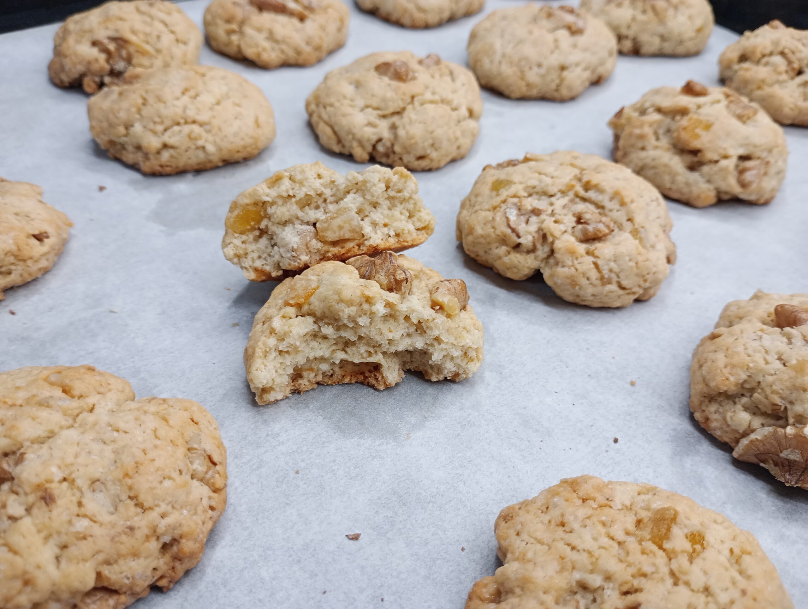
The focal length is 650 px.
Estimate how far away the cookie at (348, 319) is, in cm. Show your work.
Edge pixels: (244, 352), (481, 324)
Physical size ≈ 6.0 cm
Size in the image = √((481 − 244)² + (352 − 324)²) = 239 px
Distance = focal length × physical size ÷ size in the image = 650 × 6.0 ÷ 239 = 16.3 cm
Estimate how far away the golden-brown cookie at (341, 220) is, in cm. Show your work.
Edge pixels: (222, 245), (421, 198)
Physical size ≈ 5.9 cm
Size in the image = √((421 − 222)² + (245 − 198)²) = 204 px
Distance = focal length × physical size ÷ size in the image = 650 × 5.9 ÷ 204 = 18.8 cm
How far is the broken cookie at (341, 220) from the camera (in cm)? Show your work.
Edge pixels: (222, 245), (421, 198)
Physical size ≈ 5.9 cm
Size in the image = √((421 − 222)² + (245 − 198)²) = 204 px
Distance = focal length × physical size ÷ size in the image = 650 × 5.9 ÷ 204 = 18.8 cm
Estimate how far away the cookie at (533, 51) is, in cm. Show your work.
Edge pixels: (467, 47), (617, 53)
Physical size ≈ 6.8 cm
Size in the image = √((617 − 467)² + (53 − 47)²) = 150 px
Distance = focal length × physical size ÷ size in the image = 650 × 6.8 ÷ 150 = 29.5 cm
